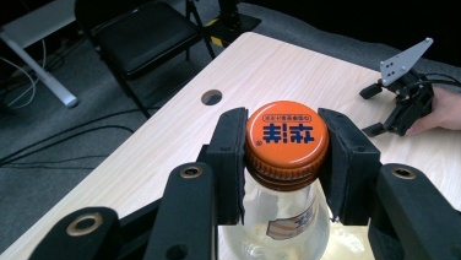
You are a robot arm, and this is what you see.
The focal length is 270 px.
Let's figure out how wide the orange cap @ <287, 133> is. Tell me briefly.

The real-world width of the orange cap @ <287, 133> is close to 2.6 centimeters.

